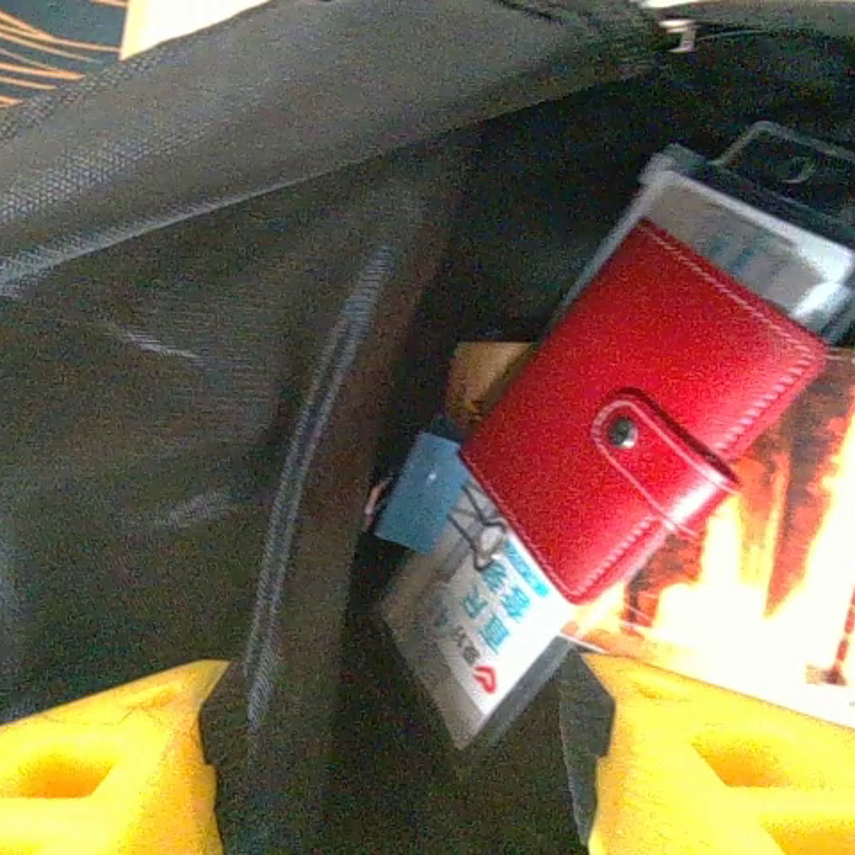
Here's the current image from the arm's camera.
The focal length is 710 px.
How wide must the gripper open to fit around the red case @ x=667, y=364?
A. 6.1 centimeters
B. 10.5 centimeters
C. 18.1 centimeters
B
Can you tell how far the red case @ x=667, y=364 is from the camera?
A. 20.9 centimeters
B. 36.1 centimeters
A
